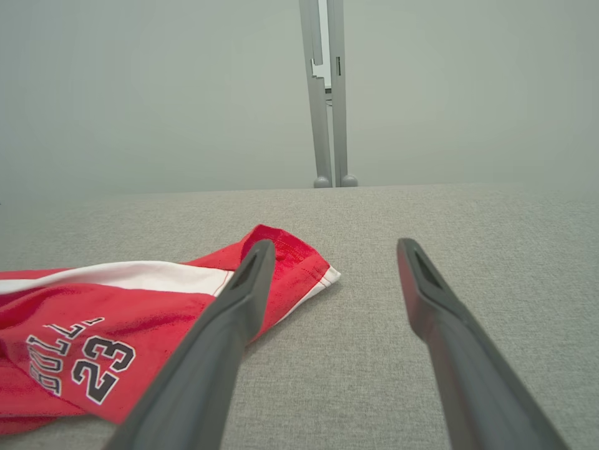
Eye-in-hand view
Pick the farther one: pixel column 415, row 120 or pixel column 128, row 160.
Pixel column 128, row 160.
What's the distance from my viewpoint to pixel column 24, row 282, in mm?
About 250mm.
Is the separation between pixel column 198, row 16 and the camera under 300mm?
No.
Pixel column 473, row 79 closer than pixel column 509, row 349?
No.
Let me check the distance from pixel column 415, row 120 to pixel column 509, row 349. In mm, please.
About 571mm.
Report the depth value at pixel column 450, row 144. In mm, please.
About 680mm.
